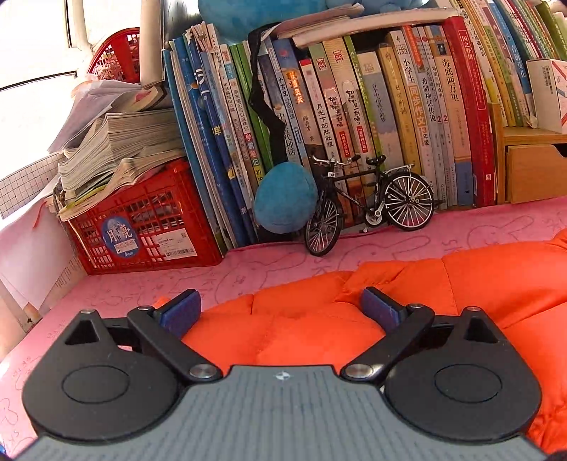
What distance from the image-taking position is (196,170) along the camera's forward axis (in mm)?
292

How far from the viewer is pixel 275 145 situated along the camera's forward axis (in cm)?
27.1

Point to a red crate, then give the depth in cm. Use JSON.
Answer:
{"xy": [142, 227], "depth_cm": 34.9}

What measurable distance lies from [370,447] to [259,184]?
0.291m

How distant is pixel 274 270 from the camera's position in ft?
0.911

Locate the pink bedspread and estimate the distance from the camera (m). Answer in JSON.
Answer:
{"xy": [117, 294], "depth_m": 0.328}

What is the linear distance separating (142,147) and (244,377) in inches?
11.84

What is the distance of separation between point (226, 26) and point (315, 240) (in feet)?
0.913

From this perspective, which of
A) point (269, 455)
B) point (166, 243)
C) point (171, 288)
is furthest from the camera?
point (166, 243)

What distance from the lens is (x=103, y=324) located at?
76 millimetres

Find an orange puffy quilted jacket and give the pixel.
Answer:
[391,292]

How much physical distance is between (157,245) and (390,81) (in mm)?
375

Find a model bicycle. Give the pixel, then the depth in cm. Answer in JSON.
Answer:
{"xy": [369, 202], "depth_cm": 29.0}

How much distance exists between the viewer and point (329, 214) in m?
0.274

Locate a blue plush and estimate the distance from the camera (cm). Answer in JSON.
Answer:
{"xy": [284, 199], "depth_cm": 26.3}

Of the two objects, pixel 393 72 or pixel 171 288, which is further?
pixel 171 288

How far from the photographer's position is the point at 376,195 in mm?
275

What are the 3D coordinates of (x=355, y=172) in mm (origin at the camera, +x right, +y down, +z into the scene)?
(83, -65, 291)

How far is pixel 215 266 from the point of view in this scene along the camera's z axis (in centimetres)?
32.6

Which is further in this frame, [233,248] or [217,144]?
[233,248]

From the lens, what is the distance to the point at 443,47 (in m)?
0.202

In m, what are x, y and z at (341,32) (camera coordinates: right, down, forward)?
(0.064, -0.213, 0.223)
